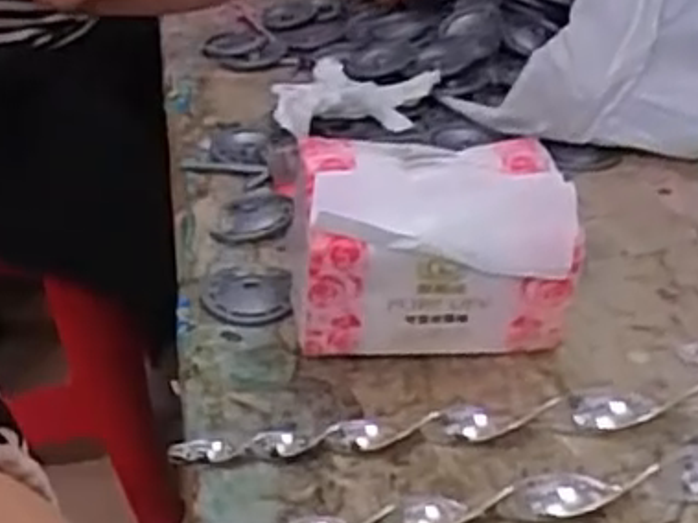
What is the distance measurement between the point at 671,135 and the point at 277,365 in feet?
1.282

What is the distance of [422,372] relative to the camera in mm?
567

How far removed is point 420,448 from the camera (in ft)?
1.682

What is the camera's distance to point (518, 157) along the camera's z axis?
575mm

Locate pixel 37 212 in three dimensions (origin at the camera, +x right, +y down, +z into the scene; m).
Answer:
(-0.329, -0.051, 1.100)

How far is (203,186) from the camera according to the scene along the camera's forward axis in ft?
2.476

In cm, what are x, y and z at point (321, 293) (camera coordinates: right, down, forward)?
(-1.4, 1.6, 53.9)

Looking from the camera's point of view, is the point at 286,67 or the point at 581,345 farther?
the point at 286,67

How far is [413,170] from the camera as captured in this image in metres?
0.564

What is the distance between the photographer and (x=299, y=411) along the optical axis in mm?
534

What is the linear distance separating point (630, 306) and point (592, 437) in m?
0.120

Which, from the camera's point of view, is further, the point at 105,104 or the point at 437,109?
the point at 105,104

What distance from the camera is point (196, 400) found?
0.539 m

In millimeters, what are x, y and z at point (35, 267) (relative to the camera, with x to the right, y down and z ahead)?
(-353, 8, 1174)

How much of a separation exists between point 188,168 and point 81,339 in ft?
2.531

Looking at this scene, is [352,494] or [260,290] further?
[260,290]

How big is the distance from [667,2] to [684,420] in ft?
1.180

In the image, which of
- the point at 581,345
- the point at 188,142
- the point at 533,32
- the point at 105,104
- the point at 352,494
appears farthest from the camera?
the point at 105,104

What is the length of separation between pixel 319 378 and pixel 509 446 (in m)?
0.102

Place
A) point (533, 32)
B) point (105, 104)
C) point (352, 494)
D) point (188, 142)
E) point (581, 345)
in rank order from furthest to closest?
1. point (105, 104)
2. point (533, 32)
3. point (188, 142)
4. point (581, 345)
5. point (352, 494)

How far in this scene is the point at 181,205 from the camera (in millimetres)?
737

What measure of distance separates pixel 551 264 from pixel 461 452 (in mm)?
102

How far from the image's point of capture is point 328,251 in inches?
20.45
